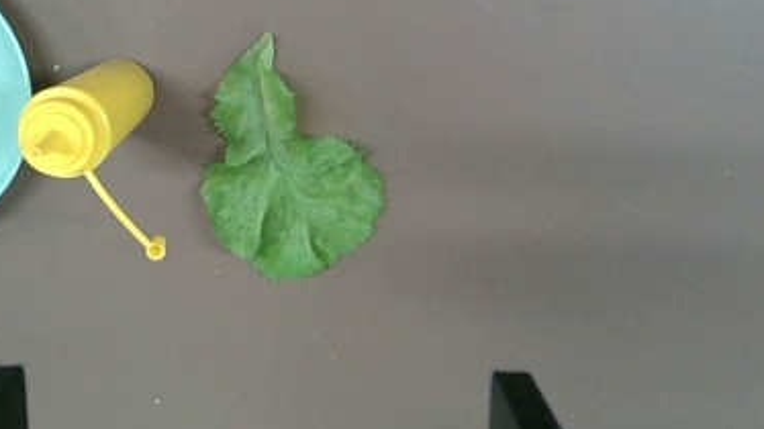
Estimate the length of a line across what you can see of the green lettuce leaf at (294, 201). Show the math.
Real size ≈ 14.0 cm
Opposite edges: (216, 102), (339, 257)
Size in the image = √((339 − 216)² + (257 − 102)²) = 198 px
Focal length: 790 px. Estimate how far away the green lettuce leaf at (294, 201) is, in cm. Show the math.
Depth = focal length × real size / size in the image = 790 × 14.0 / 198 = 55.9 cm
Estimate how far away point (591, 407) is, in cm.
59.2
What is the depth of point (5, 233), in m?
0.555
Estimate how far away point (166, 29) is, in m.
0.532
